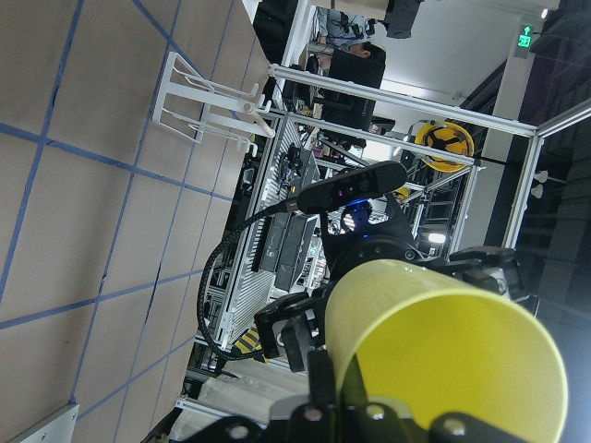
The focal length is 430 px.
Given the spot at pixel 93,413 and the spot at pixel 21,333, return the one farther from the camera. Checking the spot at pixel 93,413 against the spot at pixel 21,333, the farther from the camera turns out to be the spot at pixel 93,413.
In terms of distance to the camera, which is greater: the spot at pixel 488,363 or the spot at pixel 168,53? Comparing how far the spot at pixel 488,363 and the spot at pixel 168,53 are from the camera, the farther is the spot at pixel 168,53.
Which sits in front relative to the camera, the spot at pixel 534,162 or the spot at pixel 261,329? Checking the spot at pixel 534,162 against the spot at pixel 261,329, the one with less depth is the spot at pixel 261,329.
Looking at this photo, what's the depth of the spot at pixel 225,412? From where the picture was taken, the spot at pixel 225,412 is about 1.575 m away.
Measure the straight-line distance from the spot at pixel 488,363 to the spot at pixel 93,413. A straight line from the spot at pixel 488,363 to the spot at pixel 93,413 would be 0.907 m long.
